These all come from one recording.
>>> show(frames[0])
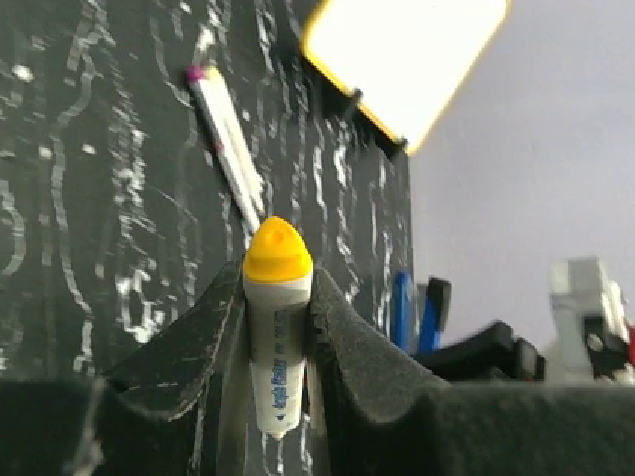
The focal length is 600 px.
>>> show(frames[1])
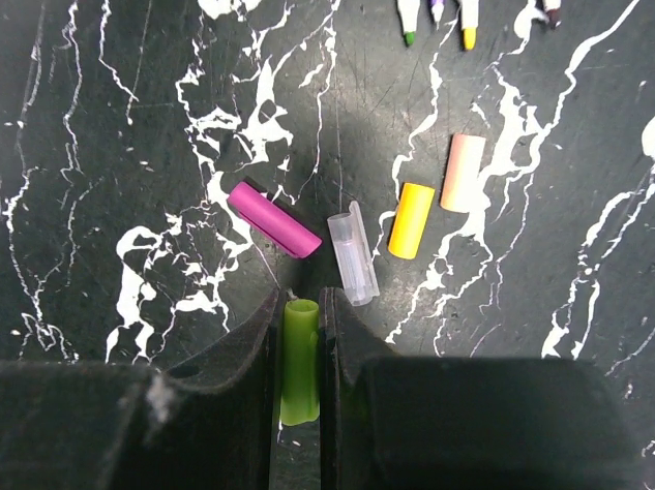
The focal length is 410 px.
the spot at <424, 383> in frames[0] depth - 8.0 cm.
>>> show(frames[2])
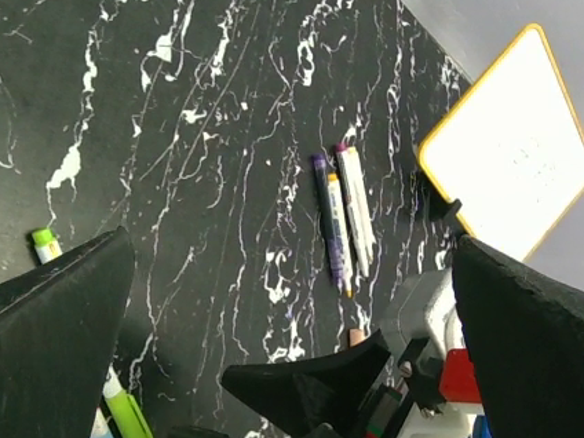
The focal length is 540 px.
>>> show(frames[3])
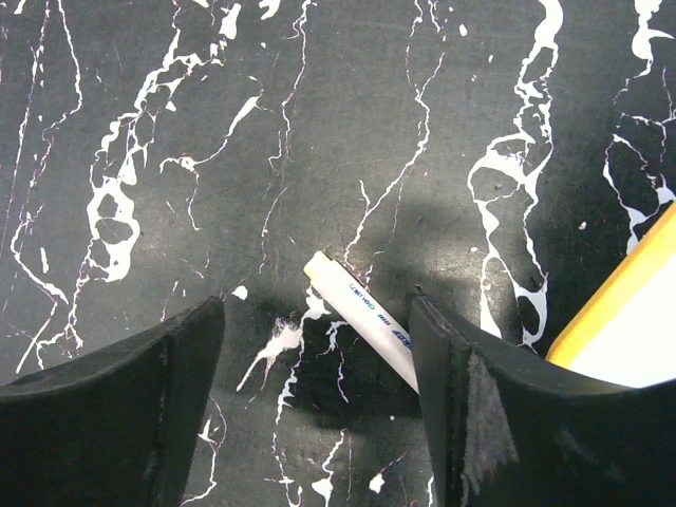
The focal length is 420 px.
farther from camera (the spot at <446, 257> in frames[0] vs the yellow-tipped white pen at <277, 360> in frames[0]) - The spot at <446, 257> in frames[0].
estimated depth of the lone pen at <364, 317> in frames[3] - 15.6 cm.
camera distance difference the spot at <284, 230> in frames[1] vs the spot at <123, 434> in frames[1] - 13.9 cm.
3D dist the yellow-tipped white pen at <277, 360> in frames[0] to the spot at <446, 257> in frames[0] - 71.7 cm.
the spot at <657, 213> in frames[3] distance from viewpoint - 14.6 cm.
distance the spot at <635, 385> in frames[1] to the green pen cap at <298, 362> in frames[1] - 17.8 cm.
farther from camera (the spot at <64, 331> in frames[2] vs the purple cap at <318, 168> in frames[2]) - The purple cap at <318, 168> in frames[2].
